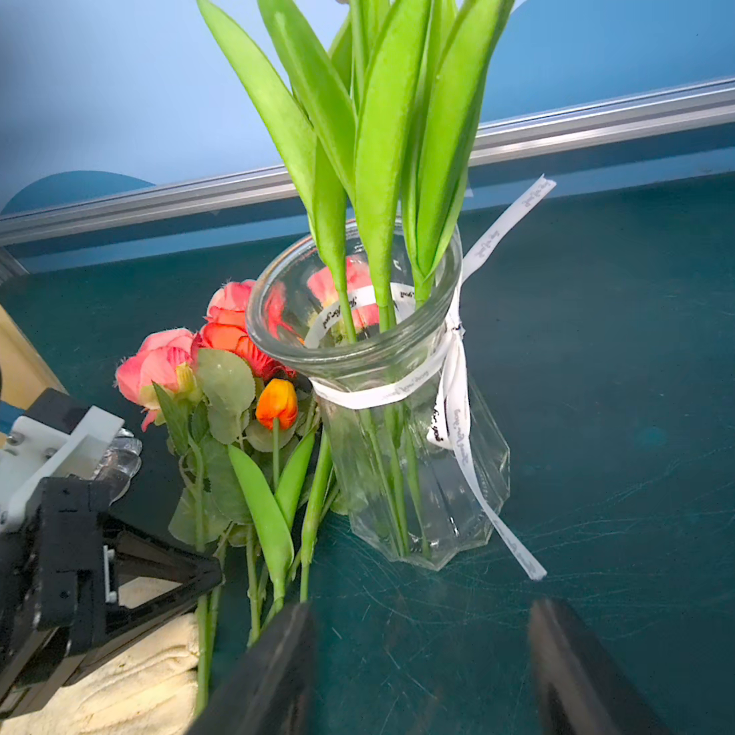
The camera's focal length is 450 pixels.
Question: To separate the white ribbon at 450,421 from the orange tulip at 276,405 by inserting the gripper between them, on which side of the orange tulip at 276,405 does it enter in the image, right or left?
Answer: right

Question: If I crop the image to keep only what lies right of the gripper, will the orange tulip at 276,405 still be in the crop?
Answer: no

